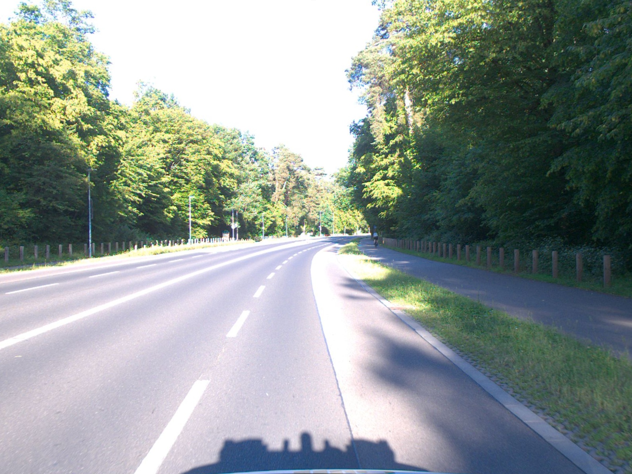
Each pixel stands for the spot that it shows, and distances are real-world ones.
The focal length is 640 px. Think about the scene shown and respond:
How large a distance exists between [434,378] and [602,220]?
14.6 metres

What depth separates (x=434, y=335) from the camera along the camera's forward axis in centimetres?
1014

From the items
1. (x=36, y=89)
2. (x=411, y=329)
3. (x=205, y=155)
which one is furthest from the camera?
(x=205, y=155)

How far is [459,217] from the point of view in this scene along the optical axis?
33490 mm

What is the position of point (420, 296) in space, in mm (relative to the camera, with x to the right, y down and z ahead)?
(2494, 1357, 15335)

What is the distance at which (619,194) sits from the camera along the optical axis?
56.4ft

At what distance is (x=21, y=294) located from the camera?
52.1 ft

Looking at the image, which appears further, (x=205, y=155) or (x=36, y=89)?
(x=205, y=155)

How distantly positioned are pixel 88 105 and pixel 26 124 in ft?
14.6

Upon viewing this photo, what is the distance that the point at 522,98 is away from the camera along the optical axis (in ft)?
75.2

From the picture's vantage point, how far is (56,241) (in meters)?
40.5

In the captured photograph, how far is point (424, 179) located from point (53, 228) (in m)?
25.3

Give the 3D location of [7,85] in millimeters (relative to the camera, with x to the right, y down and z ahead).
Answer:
(-18861, -8821, 38777)

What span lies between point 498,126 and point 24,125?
1005 inches

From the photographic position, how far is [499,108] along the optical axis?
27006 millimetres

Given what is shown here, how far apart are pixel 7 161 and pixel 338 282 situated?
26783 millimetres

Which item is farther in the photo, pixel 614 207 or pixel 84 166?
pixel 84 166

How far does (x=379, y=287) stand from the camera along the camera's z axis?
61.0 feet

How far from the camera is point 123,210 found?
46.6 meters

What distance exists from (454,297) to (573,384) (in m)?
8.27

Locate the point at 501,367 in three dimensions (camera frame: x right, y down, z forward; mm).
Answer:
(2188, 1471, 7551)

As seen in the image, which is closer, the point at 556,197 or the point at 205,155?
the point at 556,197

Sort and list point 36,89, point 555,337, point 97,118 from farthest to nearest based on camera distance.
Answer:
1. point 97,118
2. point 36,89
3. point 555,337
